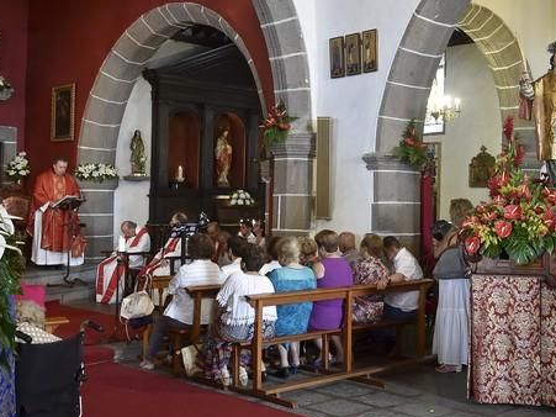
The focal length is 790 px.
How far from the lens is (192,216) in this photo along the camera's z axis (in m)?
13.4

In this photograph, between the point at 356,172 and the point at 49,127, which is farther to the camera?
the point at 49,127

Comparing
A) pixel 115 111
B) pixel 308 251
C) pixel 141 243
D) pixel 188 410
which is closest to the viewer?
pixel 188 410

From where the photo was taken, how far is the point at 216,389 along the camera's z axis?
18.9 feet

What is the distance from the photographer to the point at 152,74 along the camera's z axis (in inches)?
501

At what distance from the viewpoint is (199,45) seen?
13222 millimetres

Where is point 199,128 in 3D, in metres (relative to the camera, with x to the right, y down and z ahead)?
(-1.37, -1.39, 13.84)

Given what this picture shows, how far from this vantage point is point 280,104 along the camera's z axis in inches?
337

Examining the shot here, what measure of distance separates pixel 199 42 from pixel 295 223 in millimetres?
5708

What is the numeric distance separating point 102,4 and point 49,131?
2.30 metres

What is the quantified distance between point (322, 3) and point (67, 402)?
608 cm

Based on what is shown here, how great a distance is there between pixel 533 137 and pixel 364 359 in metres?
5.59

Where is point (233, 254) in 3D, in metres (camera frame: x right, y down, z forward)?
(-0.34, 0.36, 6.16)

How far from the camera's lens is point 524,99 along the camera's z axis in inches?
232

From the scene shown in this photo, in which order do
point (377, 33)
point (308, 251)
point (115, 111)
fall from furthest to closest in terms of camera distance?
point (115, 111) > point (377, 33) > point (308, 251)

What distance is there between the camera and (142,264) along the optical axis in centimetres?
996

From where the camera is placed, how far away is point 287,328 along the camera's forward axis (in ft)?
19.2

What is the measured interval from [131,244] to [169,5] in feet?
10.6

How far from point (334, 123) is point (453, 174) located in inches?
254

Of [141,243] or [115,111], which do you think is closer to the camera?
[141,243]

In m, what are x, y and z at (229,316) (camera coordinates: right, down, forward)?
(-0.33, 0.75, 5.56)

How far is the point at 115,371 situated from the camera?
6302 mm

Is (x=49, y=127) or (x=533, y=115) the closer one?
(x=533, y=115)
